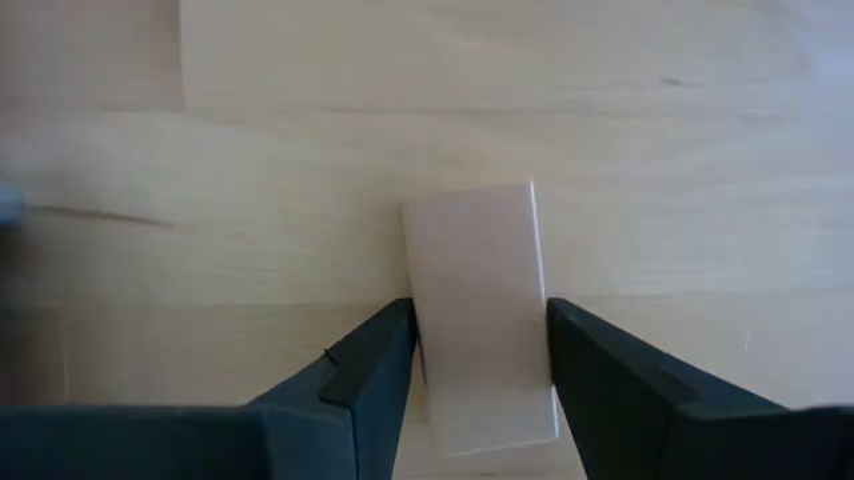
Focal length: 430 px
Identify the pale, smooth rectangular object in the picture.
It looks like a plain rectangular block.
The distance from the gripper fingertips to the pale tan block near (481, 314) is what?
around 1.5 centimeters
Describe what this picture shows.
A dark two-fingered gripper is positioned around a pale rectangular block on a light wooden surface.
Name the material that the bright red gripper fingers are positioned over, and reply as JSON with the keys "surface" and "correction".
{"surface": "light wood", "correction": "The gripper fingers are dark, not bright red."}
